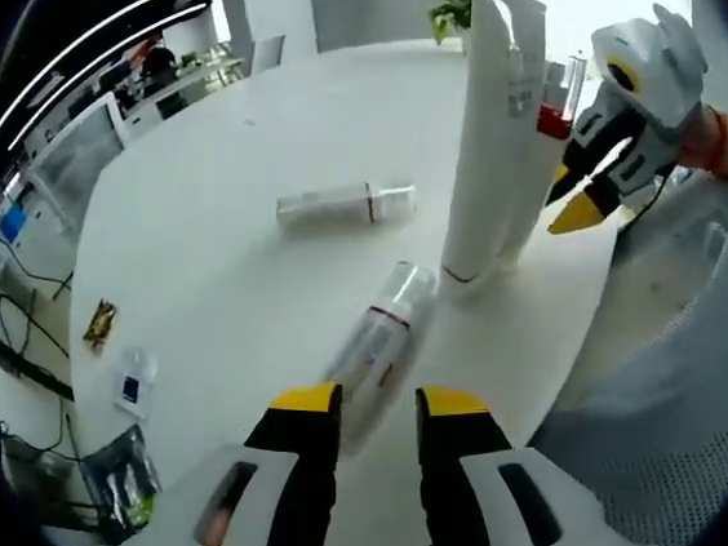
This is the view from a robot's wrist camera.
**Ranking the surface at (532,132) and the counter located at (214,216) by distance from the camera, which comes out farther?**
That would be the counter located at (214,216).

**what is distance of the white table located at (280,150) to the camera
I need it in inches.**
The depth is 13.6 inches.

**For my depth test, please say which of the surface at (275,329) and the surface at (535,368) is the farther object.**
The surface at (275,329) is further.

